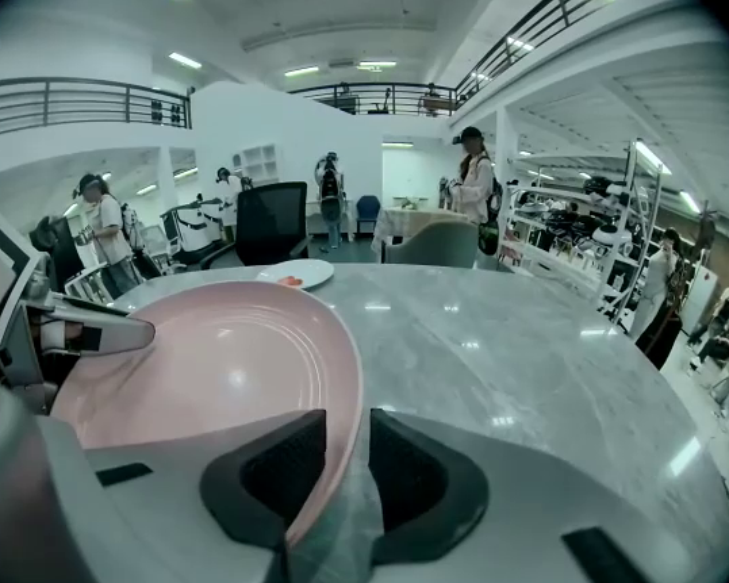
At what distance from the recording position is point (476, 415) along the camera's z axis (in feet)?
0.461

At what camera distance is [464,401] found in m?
0.155

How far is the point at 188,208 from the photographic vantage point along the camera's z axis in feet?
8.747

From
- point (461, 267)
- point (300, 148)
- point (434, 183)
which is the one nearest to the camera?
point (461, 267)

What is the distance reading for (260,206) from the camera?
3.758 ft

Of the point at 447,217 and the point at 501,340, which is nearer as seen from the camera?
the point at 501,340

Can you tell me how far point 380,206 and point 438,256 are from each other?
3.240m

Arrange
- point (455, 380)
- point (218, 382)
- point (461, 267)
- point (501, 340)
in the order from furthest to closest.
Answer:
point (461, 267) > point (501, 340) > point (455, 380) > point (218, 382)

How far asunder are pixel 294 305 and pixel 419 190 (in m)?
6.330

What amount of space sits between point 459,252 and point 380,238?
2.898ft

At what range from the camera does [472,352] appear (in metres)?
0.209

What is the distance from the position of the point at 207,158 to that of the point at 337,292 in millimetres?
4967

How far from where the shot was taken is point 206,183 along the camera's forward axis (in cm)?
330.9

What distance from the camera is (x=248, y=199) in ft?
3.761

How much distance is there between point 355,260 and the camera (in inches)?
116.65

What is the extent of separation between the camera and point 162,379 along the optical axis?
0.118 m

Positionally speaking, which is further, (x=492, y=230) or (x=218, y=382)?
(x=492, y=230)

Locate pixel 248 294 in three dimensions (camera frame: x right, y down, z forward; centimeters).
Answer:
(-10.2, 0.1, 16.5)

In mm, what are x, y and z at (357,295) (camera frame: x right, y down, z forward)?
(-10, 6, 321)

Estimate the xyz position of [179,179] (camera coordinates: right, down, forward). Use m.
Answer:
(-4.425, -2.892, 3.606)

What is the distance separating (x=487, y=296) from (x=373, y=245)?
4.746 ft

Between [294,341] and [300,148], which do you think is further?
[300,148]

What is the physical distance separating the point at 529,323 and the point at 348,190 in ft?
13.094
